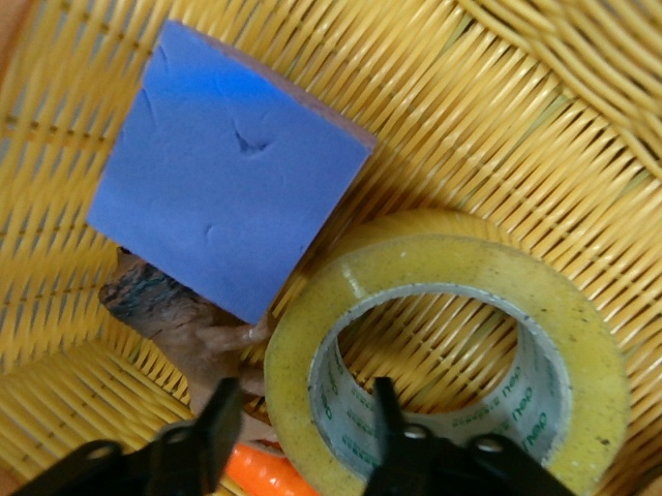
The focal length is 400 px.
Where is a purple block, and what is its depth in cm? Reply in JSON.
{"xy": [231, 165], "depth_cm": 9.8}
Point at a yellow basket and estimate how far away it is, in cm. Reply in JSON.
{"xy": [513, 113], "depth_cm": 13.6}
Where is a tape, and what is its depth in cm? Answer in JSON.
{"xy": [560, 403], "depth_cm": 12.0}
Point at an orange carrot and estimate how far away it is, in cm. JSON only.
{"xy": [263, 474], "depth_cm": 17.6}
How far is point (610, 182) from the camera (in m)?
0.138
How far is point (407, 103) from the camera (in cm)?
14.1
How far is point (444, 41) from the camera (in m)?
0.133
